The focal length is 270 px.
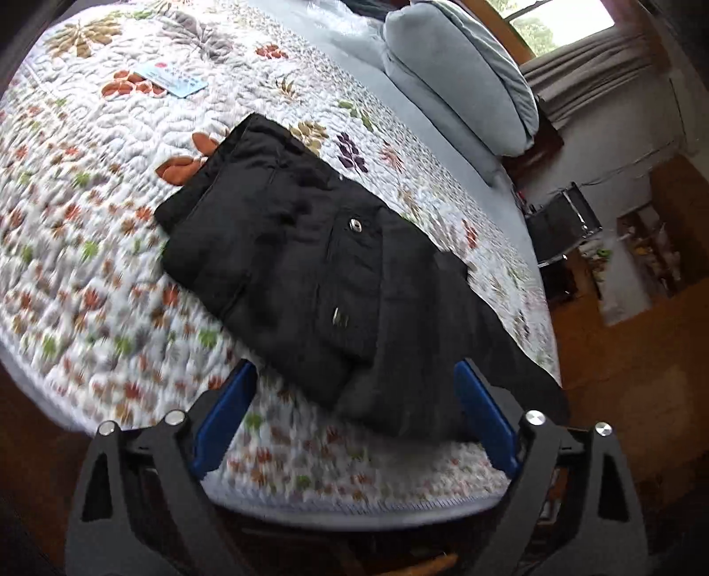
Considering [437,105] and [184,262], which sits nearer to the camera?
[184,262]

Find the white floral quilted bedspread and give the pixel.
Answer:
(88, 266)

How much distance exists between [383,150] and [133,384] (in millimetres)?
522

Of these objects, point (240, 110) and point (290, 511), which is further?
point (240, 110)

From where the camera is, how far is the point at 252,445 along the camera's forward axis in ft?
0.510

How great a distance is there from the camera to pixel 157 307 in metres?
0.137

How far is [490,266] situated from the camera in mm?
636

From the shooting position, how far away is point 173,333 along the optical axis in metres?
0.140

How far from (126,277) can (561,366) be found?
2243 mm

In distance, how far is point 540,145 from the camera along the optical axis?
1538 millimetres

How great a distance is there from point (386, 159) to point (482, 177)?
735 millimetres

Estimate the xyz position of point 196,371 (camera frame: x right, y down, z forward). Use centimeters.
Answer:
(-10.0, 5.0, 14.4)

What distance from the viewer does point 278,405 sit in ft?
0.578

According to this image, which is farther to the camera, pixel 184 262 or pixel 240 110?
pixel 240 110

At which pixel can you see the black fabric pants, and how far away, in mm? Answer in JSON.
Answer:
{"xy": [283, 248], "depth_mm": 188}

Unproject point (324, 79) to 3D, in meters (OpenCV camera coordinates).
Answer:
(-0.067, -0.439, 0.439)

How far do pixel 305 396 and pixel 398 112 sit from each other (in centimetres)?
77.3

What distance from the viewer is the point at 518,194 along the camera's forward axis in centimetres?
180.7

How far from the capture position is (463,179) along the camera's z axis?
80.5 cm
